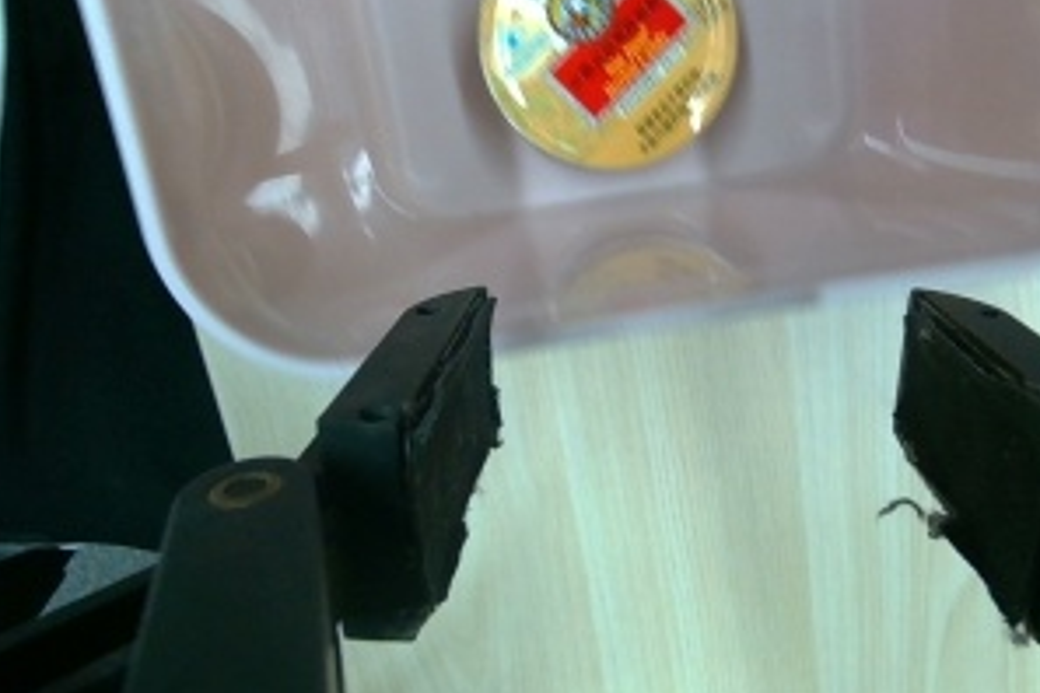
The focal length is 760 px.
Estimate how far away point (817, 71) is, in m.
0.236
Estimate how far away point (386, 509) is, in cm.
7.1
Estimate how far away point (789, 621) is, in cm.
28.2
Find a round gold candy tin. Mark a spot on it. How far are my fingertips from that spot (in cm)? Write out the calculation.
Where the fingertips would meet: pixel (688, 351), depth ≈ 11.2 cm
Round gold candy tin: pixel (607, 5), depth ≈ 20.1 cm
Ahead = object depth − fingertip depth = 20.1 − 11.2 = 8.9 cm
Right of the fingertips ≈ -1.4 cm
Down from the fingertips ≈ -8.5 cm
Total distance = √(ahead² + right² + down²) = √(8.9² + (-1.4)² + (-8.5)²) = 12.4 cm
